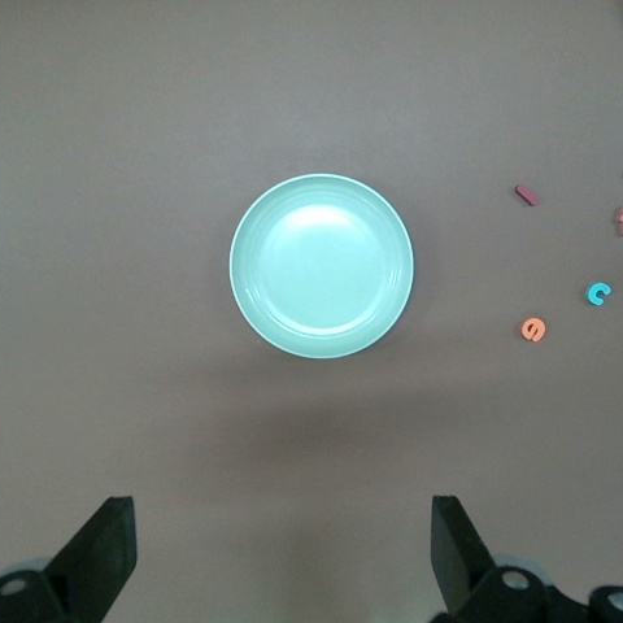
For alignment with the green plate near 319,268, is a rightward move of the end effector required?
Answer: yes
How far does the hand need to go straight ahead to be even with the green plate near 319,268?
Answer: About 40.2 cm.
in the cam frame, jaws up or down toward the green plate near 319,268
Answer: It has to go up to point at the green plate near 319,268.
